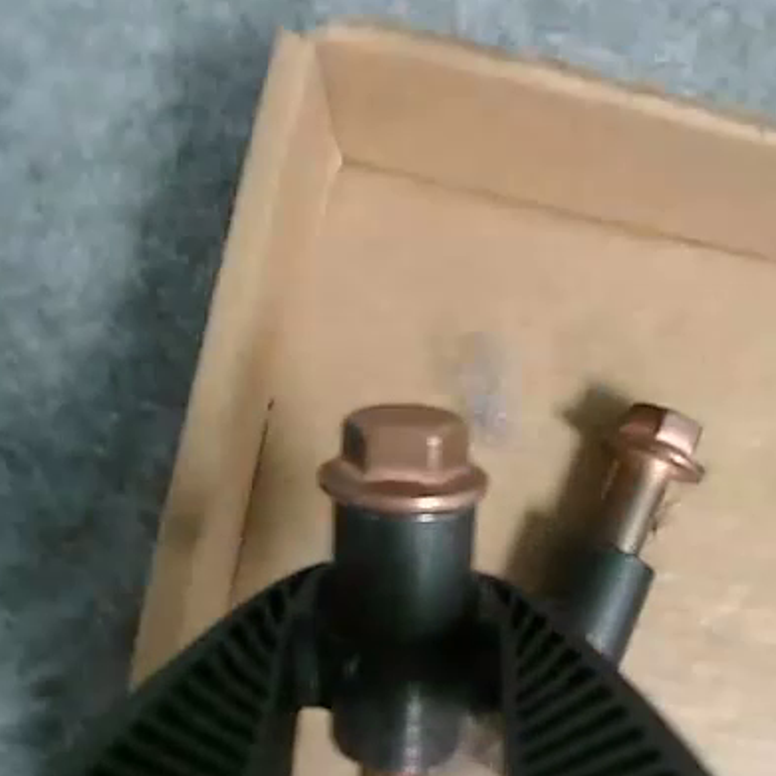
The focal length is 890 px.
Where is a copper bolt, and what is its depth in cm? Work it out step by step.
Pixel: (655, 441)
Opposite edges: (645, 539), (664, 407)
Span in pixels = √((664 − 645)² + (539 − 407)²) = 133 px
True span ≈ 2.6 cm
Distance = focal length × true span ÷ span in pixels = 890 × 2.6 ÷ 133 = 17.4 cm
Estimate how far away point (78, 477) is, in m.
0.171
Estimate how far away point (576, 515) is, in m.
0.182
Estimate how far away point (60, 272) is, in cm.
17.7
